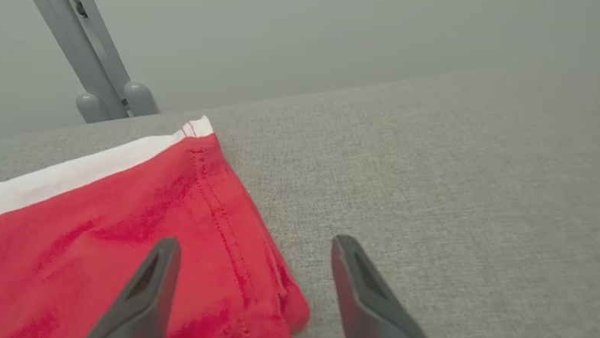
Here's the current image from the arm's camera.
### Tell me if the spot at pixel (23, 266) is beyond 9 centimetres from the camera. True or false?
true

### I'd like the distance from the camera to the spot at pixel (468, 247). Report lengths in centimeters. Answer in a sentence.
It's roughly 13.9 centimetres from the lens.

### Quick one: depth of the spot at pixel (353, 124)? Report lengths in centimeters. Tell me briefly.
Approximately 20.2 centimetres.

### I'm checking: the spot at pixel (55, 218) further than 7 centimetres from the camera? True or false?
true

